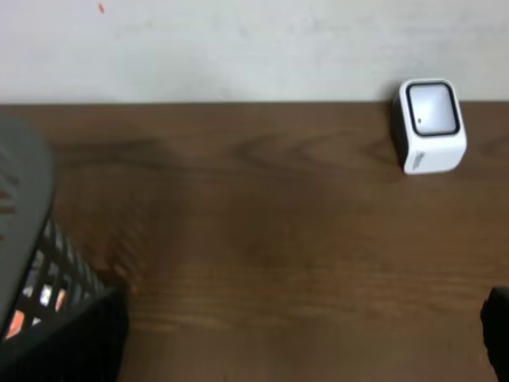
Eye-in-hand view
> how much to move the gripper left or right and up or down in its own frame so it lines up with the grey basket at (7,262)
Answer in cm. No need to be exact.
16 to the left and 5 down
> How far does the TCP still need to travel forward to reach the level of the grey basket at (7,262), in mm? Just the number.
84
